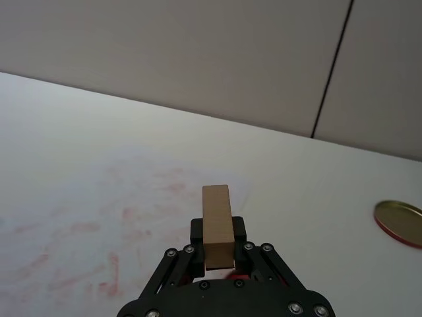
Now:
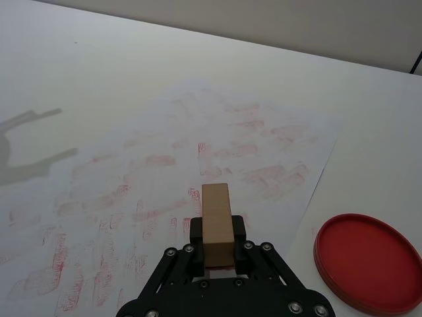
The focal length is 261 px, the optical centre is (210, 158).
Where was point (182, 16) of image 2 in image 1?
[120, 88]
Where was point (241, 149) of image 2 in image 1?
[162, 211]
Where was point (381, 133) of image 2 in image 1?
[281, 190]
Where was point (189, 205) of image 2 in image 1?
[109, 269]
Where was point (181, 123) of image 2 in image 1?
[110, 190]
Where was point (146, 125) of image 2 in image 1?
[76, 193]
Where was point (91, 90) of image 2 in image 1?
[24, 160]
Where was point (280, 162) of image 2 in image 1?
hidden
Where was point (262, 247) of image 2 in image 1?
on the gripper
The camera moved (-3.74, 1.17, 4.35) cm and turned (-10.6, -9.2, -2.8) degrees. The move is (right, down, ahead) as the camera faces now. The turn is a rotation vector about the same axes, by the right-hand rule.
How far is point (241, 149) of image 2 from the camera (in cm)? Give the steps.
Match in image 1: (162, 211)
Lens distortion: small
Without the rotation = (162, 211) rotated by (10.6, 9.2, 2.8) degrees = (204, 160)
Disparity in x = 204 - 241 = -37 px
Pixels from centre = 204 - 210 = -6 px
Depth = (focal length * move right - pixels from centre * move ahead) / disparity = (261 * (-3.74) - (-6) * 4.35) / (-37) = (-976.14 - (-26.1)) / (-37) = -950.04 / (-37) = 25.7 cm
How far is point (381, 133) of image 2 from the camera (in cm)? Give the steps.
Match in image 1: (281, 190)
Lens distortion: small
Without the rotation = (281, 190) rotated by (10.6, 9.2, 2.8) degrees = (327, 147)
Disparity in x = 327 - 381 = -54 px
Pixels from centre = 327 - 210 = 117 px
Depth = (focal length * move right - pixels from centre * move ahead) / disparity = (261 * (-3.74) - 117 * 4.35) / (-54) = (-976.14 - 508.95) / (-54) = -1485.09 / (-54) = 27.5 cm
